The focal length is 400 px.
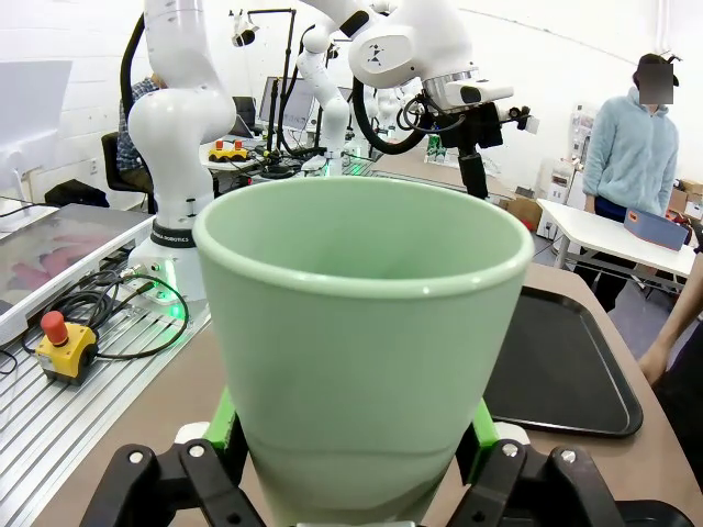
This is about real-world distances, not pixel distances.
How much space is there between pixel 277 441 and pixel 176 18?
707mm

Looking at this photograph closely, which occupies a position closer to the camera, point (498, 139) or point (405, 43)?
point (405, 43)

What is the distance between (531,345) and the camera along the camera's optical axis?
50.2cm

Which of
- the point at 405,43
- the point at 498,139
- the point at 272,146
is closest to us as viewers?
the point at 405,43

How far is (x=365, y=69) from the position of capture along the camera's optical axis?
50.8cm

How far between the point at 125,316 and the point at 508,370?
2.118 feet

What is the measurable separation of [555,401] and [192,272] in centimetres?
63.0

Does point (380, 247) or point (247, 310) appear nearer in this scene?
point (247, 310)

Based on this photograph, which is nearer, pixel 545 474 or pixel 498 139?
pixel 545 474

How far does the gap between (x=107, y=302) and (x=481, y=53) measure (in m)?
4.898

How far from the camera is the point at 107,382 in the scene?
0.508 metres

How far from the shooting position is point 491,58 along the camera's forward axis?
13.649 ft

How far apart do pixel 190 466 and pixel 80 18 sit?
10.468ft

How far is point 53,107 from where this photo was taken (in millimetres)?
960

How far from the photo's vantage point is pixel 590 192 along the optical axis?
1725 millimetres

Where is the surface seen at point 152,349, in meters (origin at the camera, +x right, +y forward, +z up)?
(-0.334, 0.595, -0.128)

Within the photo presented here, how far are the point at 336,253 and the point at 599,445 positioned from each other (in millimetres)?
391

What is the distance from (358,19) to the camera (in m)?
0.577

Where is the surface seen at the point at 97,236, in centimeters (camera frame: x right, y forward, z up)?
(-61.1, 81.0, 8.6)

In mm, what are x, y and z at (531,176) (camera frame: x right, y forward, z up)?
(2249, 4574, 1216)

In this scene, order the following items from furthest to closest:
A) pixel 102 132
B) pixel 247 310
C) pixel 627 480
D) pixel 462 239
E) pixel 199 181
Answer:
pixel 102 132 → pixel 199 181 → pixel 627 480 → pixel 462 239 → pixel 247 310

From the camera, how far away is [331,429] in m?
0.076

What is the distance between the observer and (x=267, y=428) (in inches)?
3.29
